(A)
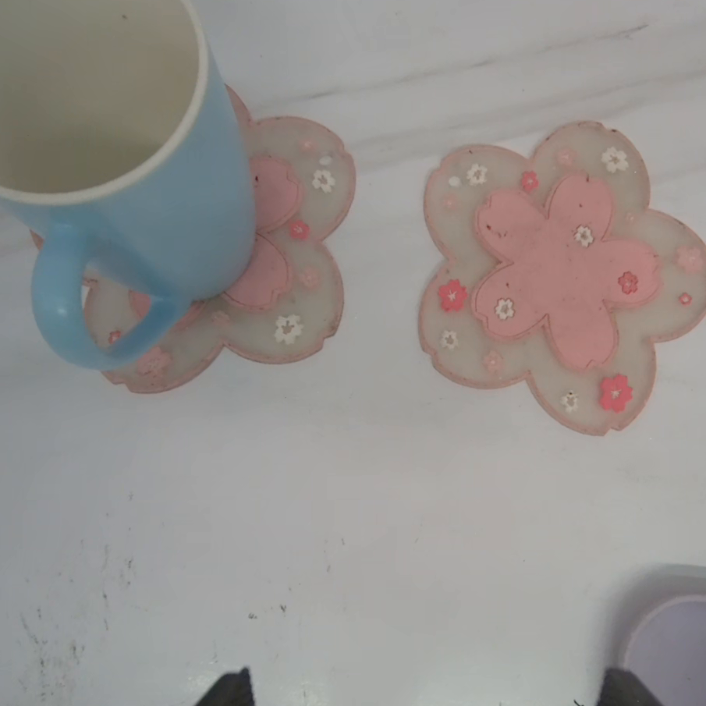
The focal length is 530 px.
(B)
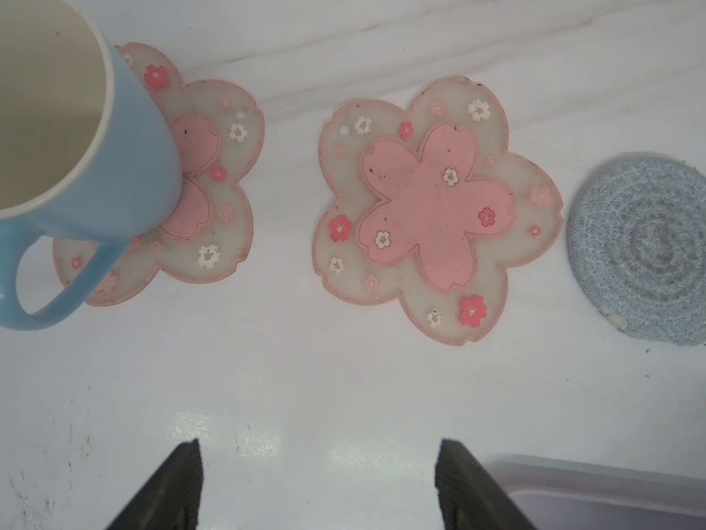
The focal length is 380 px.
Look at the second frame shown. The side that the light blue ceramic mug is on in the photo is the left.
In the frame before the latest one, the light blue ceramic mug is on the left.
